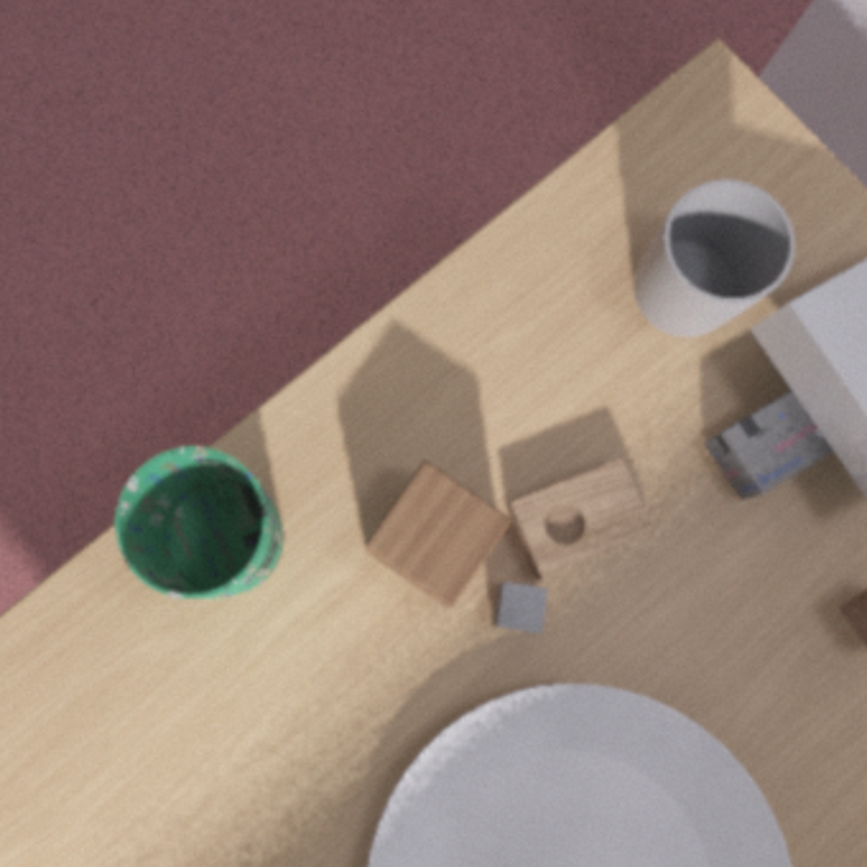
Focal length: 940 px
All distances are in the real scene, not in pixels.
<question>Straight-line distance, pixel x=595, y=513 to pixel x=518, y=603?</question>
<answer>about 7.4 centimetres</answer>
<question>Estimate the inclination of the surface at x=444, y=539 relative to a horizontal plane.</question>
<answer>about 0°</answer>
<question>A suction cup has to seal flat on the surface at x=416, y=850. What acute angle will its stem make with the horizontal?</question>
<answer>about 65°</answer>
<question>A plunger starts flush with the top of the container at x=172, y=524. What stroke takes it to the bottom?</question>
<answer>about 11.0 centimetres</answer>
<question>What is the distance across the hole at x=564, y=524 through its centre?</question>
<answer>about 2.6 centimetres</answer>
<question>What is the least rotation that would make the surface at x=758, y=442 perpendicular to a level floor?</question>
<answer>about 90°</answer>
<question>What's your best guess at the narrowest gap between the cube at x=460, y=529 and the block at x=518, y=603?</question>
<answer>about 1.9 centimetres</answer>
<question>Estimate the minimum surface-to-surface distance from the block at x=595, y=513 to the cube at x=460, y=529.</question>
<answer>about 0.9 centimetres</answer>
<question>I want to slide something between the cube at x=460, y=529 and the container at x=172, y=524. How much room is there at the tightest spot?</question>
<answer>about 5.1 centimetres</answer>
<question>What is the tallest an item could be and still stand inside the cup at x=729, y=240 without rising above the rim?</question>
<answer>about 8.0 centimetres</answer>
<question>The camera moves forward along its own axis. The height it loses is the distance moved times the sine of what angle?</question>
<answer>about 79°</answer>
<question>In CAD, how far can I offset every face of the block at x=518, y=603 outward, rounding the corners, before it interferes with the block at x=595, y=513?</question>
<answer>about 0.6 centimetres</answer>
